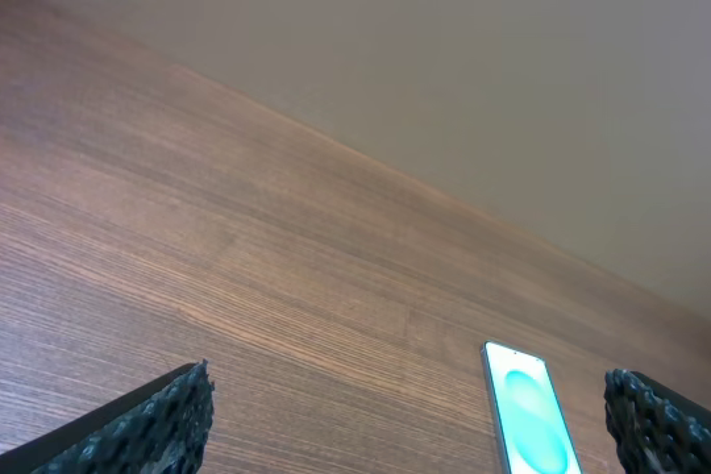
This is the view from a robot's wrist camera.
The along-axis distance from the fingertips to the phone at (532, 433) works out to 6.3 in.
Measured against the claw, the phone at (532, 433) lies right.
